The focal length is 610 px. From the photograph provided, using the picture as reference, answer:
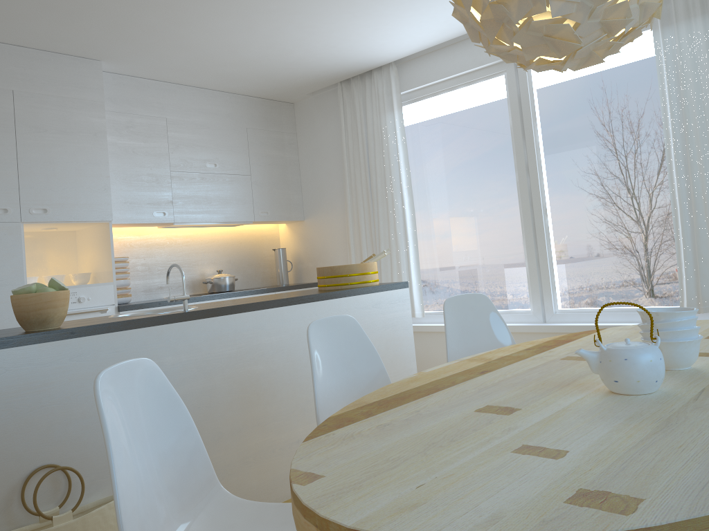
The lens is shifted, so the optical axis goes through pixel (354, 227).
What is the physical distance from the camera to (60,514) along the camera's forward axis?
2180mm

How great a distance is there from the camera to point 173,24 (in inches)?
153

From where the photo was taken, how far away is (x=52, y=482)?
7.13ft

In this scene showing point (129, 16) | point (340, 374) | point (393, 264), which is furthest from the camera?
point (393, 264)

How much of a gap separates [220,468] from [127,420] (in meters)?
1.34

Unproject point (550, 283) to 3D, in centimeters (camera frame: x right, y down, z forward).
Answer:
(137, 40, 429)

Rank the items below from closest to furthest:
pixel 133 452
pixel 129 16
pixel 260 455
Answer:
pixel 133 452
pixel 260 455
pixel 129 16

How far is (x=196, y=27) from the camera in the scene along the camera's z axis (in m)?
3.95

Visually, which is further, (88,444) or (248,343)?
(248,343)

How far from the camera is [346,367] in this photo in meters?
2.28

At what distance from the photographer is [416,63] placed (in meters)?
4.97

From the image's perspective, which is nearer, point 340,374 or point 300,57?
point 340,374

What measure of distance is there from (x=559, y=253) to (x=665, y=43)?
148 centimetres

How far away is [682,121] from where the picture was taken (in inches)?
142

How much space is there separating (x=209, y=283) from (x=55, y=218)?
154cm

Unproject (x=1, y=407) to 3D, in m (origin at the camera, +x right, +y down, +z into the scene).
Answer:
(-1.20, 0.61, 2.08)

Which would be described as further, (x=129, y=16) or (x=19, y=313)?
(x=129, y=16)

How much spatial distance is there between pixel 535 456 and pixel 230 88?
15.6 ft

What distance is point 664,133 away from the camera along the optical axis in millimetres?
3692

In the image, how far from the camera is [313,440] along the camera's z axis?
1.28 metres

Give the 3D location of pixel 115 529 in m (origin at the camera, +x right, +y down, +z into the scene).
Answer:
(-0.85, 1.08, 2.19)

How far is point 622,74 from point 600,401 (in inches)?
124

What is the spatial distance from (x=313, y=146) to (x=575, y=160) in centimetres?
252
